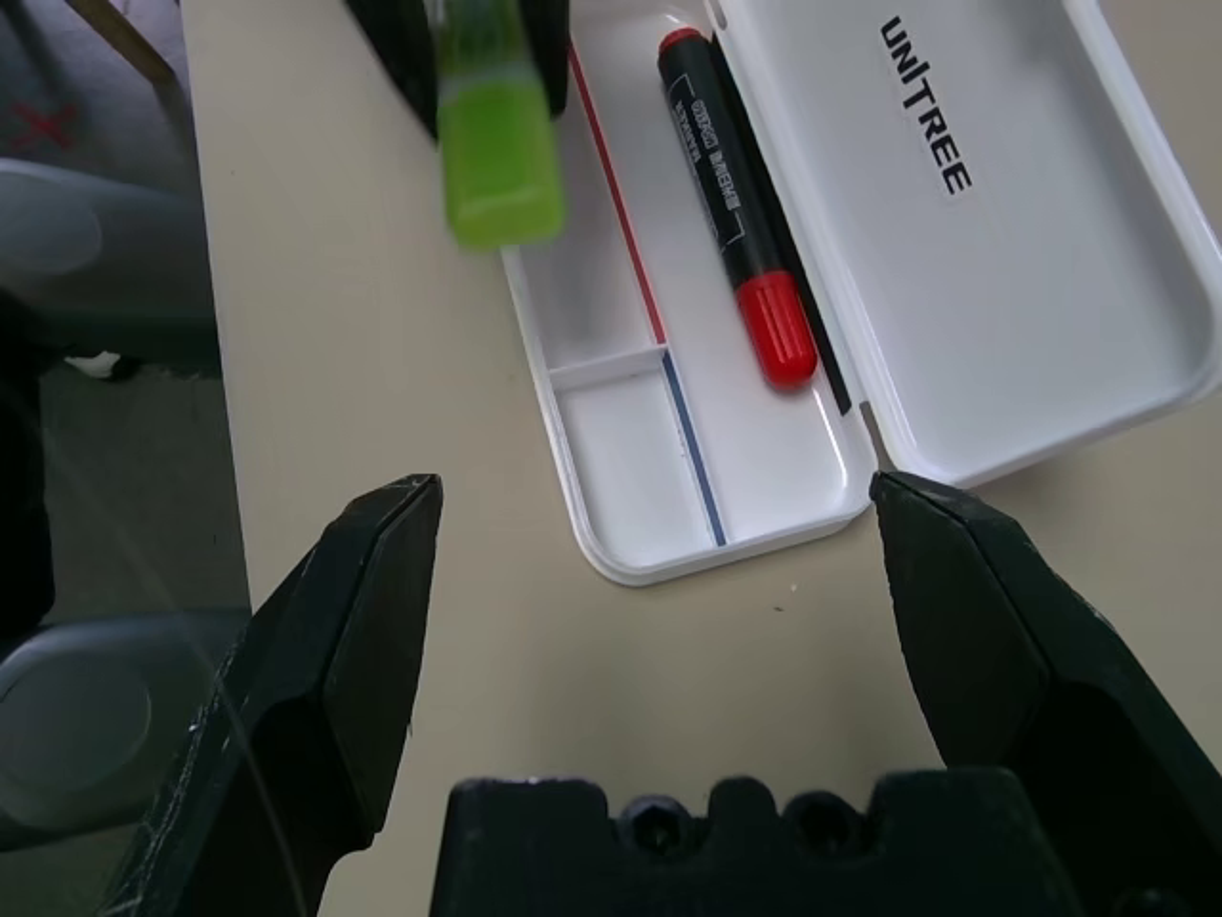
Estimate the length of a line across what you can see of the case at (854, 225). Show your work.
Physical span ≈ 15.7 cm
Edge pixels: (520, 317), (1163, 141)
Span in pixels = √((1163 − 520)² + (317 − 141)²) = 667 px
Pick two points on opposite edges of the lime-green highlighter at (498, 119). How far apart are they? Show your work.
Physical span ≈ 2.4 cm
Edge pixels: (438, 128), (548, 112)
Span in pixels = √((548 − 438)² + (128 − 112)²) = 111 px
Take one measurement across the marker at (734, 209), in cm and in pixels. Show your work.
Physical span ≈ 1.6 cm
Edge pixels: (709, 218), (760, 201)
Span in pixels = √((760 − 709)² + (218 − 201)²) = 54 px
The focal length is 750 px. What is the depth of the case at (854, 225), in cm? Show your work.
Distance from the camera = focal length × physical span / span in pixels = 750 × 15.7 / 667 = 17.7 cm
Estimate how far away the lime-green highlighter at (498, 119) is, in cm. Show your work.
Distance from the camera = focal length × physical span / span in pixels = 750 × 2.4 / 111 = 16.2 cm
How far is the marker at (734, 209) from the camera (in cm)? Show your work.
Distance from the camera = focal length × physical span / span in pixels = 750 × 1.6 / 54 = 22.2 cm
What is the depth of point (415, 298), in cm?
22.7
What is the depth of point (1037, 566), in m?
0.086
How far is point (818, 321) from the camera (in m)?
0.222
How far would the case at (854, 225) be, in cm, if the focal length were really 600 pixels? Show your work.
Distance from the camera = focal length × physical span / span in pixels = 600 × 15.7 / 667 = 14.1 cm
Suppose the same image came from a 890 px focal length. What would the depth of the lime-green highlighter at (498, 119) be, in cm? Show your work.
Distance from the camera = focal length × physical span / span in pixels = 890 × 2.4 / 111 = 19.2 cm
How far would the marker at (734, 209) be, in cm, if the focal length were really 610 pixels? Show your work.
Distance from the camera = focal length × physical span / span in pixels = 610 × 1.6 / 54 = 18.1 cm
